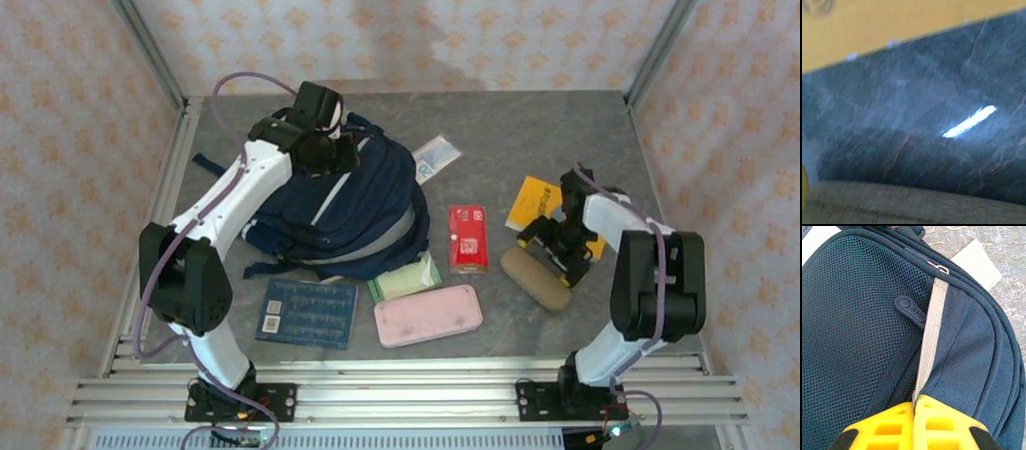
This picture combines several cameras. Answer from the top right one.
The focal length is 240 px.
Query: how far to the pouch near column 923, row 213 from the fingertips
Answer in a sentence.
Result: The separation between the fingertips and the pouch near column 923, row 213 measures 0.6 in.
